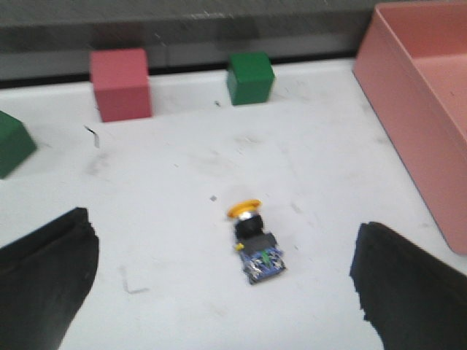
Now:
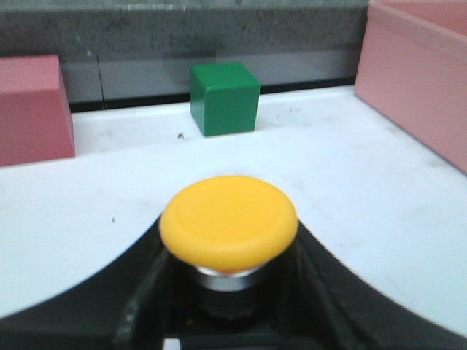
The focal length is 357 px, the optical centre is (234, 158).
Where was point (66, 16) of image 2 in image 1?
[150, 23]
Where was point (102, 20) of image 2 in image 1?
[173, 24]
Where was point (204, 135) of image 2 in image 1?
[233, 104]
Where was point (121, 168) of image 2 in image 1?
[181, 127]
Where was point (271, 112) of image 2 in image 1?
[283, 86]
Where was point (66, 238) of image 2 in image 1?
[155, 172]
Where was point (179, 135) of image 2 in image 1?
[217, 104]
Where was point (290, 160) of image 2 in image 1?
[285, 131]
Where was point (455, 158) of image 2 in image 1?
[394, 143]
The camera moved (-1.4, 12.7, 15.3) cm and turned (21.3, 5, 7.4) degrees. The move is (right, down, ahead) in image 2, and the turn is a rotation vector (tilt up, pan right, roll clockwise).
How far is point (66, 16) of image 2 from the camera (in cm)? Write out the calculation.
Match in image 1: (150, 23)
Lens distortion: small
Corrected for the turn = (150, 23) rotated by (-21.3, -5, -7.4) degrees = (114, 173)
Disparity in y = 173 - 16 = 157 px
Pixels from centre = 173 - 158 = 15 px
Depth = (focal length · move down - pixels from centre · move ahead) / disparity = (357 · 12.7 - 15 · 15.3) / 157 = (4533.9 - 229.5) / 157 = 4304.4 / 157 = 27.4 cm
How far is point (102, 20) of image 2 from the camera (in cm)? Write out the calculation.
Match in image 1: (173, 24)
Lens distortion: small
Corrected for the turn = (173, 24) rotated by (-21.3, -5, -7.4) degrees = (137, 171)
Disparity in y = 171 - 20 = 151 px
Pixels from centre = 171 - 158 = 13 px
Depth = (focal length · move down - pixels from centre · move ahead) / disparity = (357 · 12.7 - 13 · 15.3) / 151 = (4533.9 - 198.9) / 151 = 4335 / 151 = 28.7 cm
